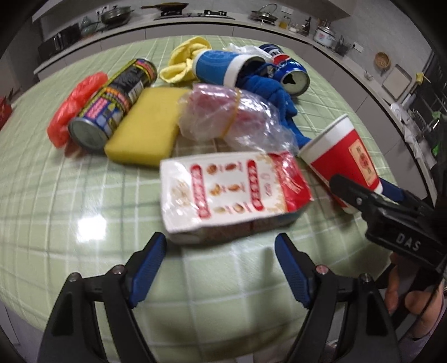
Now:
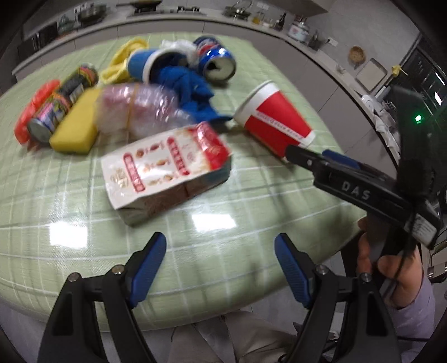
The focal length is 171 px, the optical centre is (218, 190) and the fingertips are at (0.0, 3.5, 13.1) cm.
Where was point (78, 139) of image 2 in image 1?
[154, 149]
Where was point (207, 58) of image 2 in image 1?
[283, 70]
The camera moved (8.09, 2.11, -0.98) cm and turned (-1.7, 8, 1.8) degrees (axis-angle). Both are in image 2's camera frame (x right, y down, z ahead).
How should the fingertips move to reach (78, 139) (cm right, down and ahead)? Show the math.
Match in image 1: (154, 149)
Lens distortion: too large to triangulate
Estimated depth: about 13.7 cm
Right of the camera: about -15.8 cm
Down from the camera: about -5.8 cm
Offset = (right, down, depth) - fingertips = (-15.8, -5.8, 13.7) - (0.0, 3.5, 13.1) = (-15.8, -9.3, 0.6) cm
Between the fingers? no
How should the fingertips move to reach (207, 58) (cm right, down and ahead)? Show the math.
Match in image 1: (283, 70)
Lens distortion: too large to triangulate
Estimated depth: about 20.3 cm
Right of the camera: about -1.7 cm
Down from the camera: about -20.2 cm
Offset = (right, down, depth) - fingertips = (-1.7, -20.2, 20.3) - (0.0, 3.5, 13.1) = (-1.7, -23.7, 7.2) cm
Between the fingers? no
